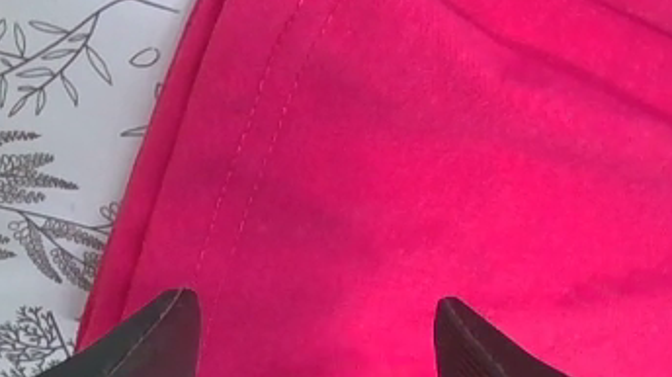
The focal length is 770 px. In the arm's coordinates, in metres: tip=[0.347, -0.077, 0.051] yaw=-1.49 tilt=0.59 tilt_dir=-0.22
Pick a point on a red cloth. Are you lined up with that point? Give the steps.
Red cloth: at (569, 41)
Where the gripper would land: (288, 265)
Gap right in the image ≈ 0.066 m
Gap up in the image ≈ 0.048 m
Image right, in the arm's axes = (cos(yaw), sin(yaw)) = (cos(-1.49), sin(-1.49)) = (0.081, -0.997)
Image up, in the arm's axes = (-sin(yaw), cos(yaw)) = (0.997, 0.081)
Move = gap right · image right + gap up · image up = 0.066 · (0.081, -0.997) + 0.048 · (0.997, 0.081) = (0.053, -0.062) m
Target = tip + move = (0.347, -0.077) + (0.053, -0.062) = (0.400, -0.139) m
Distance to move = √(0.053² + (-0.062)²) = 0.082 m
Lined up (within 0.02 m)? 0.082 ≥ 0.02, so no
